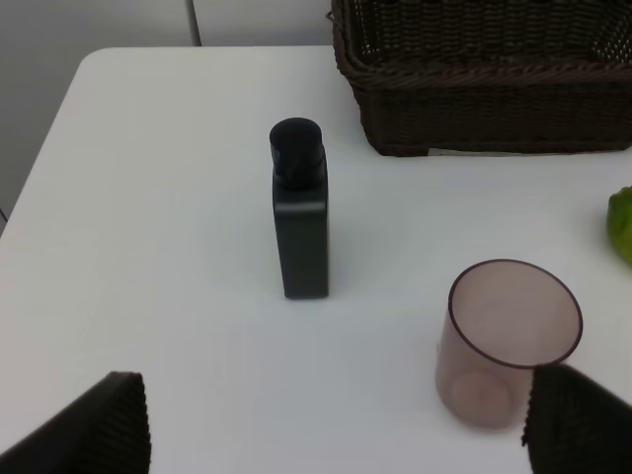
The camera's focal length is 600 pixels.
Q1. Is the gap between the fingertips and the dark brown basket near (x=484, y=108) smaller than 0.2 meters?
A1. No.

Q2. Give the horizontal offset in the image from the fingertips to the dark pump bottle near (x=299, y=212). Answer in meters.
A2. Left 0.015 meters.

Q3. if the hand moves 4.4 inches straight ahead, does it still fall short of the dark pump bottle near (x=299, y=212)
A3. Yes.

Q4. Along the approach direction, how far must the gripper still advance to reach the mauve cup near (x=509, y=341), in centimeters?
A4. Roughly 20.8 centimeters.

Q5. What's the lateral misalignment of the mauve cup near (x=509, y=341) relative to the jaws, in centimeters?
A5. Right 11.1 centimeters.

